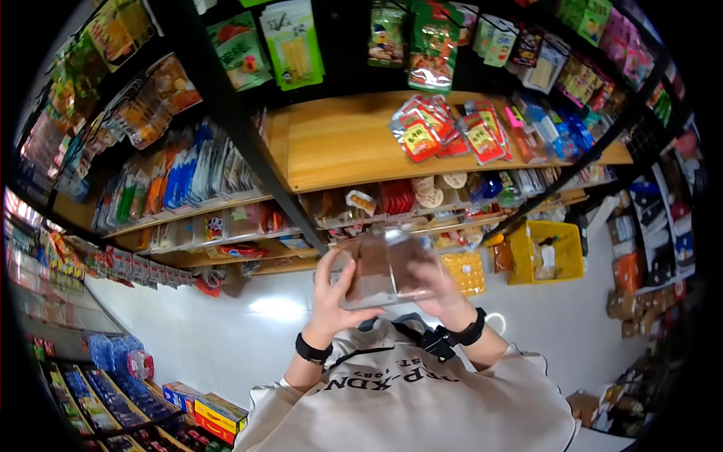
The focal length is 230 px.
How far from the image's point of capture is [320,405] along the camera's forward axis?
0.221 meters

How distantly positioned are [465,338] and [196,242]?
0.813 m

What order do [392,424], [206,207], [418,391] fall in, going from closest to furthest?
[392,424], [418,391], [206,207]

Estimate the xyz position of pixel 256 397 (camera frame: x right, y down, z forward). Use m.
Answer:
(-0.161, 0.281, 0.265)

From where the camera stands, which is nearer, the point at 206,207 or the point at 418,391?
the point at 418,391

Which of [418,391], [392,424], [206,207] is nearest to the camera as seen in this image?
[392,424]

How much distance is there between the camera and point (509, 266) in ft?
4.173

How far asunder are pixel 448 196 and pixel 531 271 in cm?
84.2

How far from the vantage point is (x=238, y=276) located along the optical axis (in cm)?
120.0

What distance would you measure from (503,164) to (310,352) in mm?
587

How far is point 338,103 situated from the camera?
564mm

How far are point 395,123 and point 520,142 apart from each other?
0.351 metres

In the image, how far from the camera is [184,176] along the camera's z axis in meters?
0.437

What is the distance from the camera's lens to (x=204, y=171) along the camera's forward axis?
1.438ft

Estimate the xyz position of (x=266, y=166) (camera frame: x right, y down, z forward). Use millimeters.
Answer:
(-145, -89, 343)

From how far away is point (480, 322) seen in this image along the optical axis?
28.3 cm

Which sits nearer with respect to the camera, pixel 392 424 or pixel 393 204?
pixel 392 424

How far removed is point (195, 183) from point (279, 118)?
282 millimetres

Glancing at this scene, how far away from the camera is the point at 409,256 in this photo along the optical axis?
25.3cm

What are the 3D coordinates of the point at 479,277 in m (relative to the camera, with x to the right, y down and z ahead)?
(0.740, 0.337, 1.231)

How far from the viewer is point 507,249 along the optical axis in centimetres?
128.5

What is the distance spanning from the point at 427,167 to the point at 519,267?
46.48 inches
